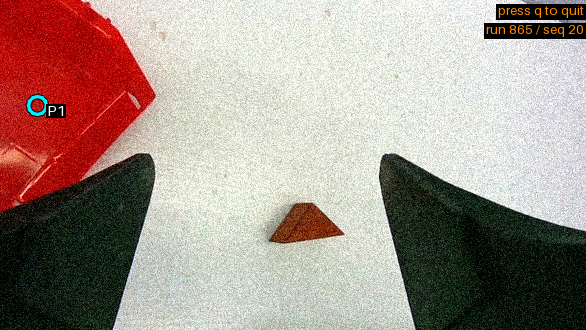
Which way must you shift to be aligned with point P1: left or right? Left.
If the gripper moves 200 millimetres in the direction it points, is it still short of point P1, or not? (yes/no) No.
